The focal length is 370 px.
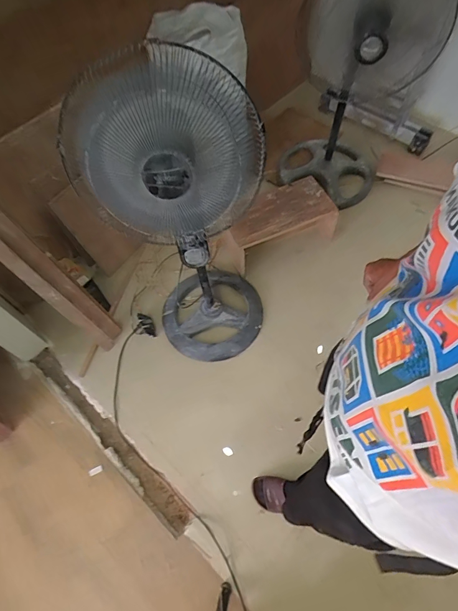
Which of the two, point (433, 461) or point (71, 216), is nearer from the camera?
point (433, 461)

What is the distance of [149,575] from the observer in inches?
45.71

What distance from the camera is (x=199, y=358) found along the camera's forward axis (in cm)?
146.1

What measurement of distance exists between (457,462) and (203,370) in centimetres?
130.0

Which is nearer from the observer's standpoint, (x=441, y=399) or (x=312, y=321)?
(x=441, y=399)

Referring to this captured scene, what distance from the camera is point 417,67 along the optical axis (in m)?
1.257

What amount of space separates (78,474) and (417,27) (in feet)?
6.133

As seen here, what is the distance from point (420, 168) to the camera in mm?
1780

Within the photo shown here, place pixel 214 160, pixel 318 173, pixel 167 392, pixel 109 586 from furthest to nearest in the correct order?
pixel 318 173 > pixel 167 392 > pixel 109 586 > pixel 214 160

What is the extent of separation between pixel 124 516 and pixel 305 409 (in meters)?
0.723

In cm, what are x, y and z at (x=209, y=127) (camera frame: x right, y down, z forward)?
(-3.7, -33.5, 69.3)

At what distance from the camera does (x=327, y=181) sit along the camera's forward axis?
5.693 feet

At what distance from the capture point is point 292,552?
1.176 metres

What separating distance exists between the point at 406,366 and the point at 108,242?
141.9cm

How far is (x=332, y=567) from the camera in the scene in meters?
1.160

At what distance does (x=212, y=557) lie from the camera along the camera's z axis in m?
1.144

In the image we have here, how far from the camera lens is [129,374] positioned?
147.0 centimetres

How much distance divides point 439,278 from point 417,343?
0.060 m

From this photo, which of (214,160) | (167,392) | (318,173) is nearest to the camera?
(214,160)

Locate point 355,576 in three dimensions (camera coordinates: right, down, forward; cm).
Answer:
(39.5, 84.5, 114.8)

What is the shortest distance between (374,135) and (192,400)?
153.2cm

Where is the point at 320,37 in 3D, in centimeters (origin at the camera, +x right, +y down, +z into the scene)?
(30.2, -88.3, 121.1)

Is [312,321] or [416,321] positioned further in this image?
[312,321]
